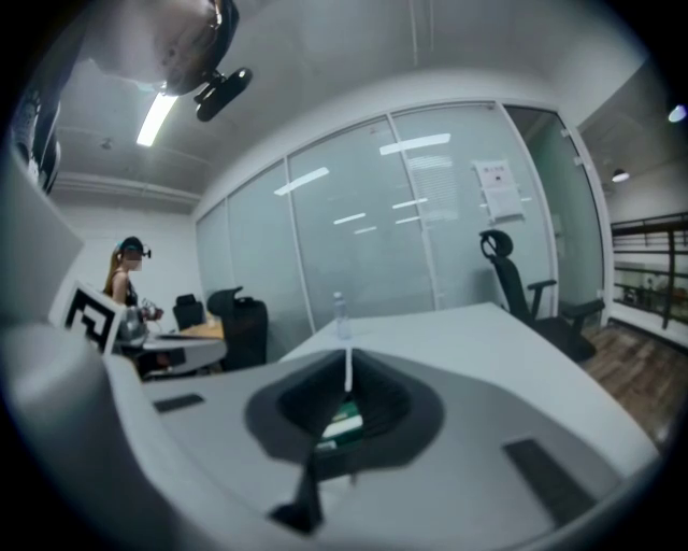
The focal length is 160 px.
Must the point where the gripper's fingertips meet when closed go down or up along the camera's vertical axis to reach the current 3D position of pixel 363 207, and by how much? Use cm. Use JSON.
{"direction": "up", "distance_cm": 57.5}

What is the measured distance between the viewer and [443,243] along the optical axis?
106.7 cm

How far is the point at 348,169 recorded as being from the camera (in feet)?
4.12

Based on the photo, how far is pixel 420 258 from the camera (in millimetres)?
1130

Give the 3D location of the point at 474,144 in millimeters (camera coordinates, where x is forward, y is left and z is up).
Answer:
(890, -1009, 1020)

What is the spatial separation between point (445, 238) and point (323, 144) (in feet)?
4.57

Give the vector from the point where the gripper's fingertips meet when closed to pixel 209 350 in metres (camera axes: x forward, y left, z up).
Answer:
(0.021, 0.138, -0.028)

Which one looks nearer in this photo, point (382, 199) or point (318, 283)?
point (382, 199)

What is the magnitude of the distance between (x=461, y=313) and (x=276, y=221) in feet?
5.64

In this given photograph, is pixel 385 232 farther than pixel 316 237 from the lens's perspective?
No

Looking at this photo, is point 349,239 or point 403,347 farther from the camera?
point 349,239

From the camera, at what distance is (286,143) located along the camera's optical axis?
1.47 meters

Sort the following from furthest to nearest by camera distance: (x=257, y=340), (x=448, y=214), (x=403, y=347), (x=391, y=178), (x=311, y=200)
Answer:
(x=311, y=200)
(x=391, y=178)
(x=448, y=214)
(x=257, y=340)
(x=403, y=347)

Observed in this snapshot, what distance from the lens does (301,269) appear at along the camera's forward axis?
4.828ft

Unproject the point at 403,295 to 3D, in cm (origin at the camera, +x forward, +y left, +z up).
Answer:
(119.0, -42.2, -17.7)

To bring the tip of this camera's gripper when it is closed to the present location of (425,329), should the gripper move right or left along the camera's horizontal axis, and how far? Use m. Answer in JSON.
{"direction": "right", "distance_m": 0.354}

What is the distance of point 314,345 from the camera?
73.2 cm

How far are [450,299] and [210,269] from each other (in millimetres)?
3097

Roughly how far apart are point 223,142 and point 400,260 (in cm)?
337.2

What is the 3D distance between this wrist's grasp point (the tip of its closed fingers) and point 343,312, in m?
0.66

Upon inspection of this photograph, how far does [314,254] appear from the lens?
56.05 inches

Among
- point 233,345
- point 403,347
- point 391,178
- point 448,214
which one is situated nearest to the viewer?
point 403,347

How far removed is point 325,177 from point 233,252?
1480 mm

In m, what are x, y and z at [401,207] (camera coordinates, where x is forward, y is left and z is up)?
(1.145, -0.402, 0.493)

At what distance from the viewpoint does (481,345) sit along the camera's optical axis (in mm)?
425

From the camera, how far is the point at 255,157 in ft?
5.36

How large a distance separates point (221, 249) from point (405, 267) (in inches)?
92.07
